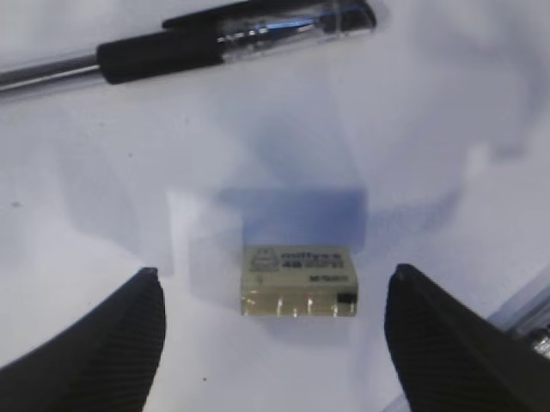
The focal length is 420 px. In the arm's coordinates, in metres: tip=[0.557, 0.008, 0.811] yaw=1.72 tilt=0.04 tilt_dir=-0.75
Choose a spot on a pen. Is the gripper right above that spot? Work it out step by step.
Pen: pixel (243, 30)
Spot straight below the gripper: (272, 278)
Error right in the picture ≈ -0.007 m
Error up in the picture ≈ 0.066 m
Picture right, in the arm's axes = (cos(yaw), sin(yaw)) = (cos(1.72), sin(1.72)) = (-0.149, 0.989)
Picture up, in the arm's axes = (-sin(yaw), cos(yaw)) = (-0.989, -0.149)
Move = error right * picture right + error up * picture up = -0.007 * (-0.149, 0.989) + 0.066 * (-0.989, -0.149) = (-0.064, -0.017) m
Goal = tip + move = (0.557, 0.008) + (-0.064, -0.017) = (0.493, -0.009) m
Distance to move = sqrt((-0.064)^2 + (-0.017)^2) = 0.066 m
Lined up (within 0.02 m)? 0.066 >= 0.02, so no
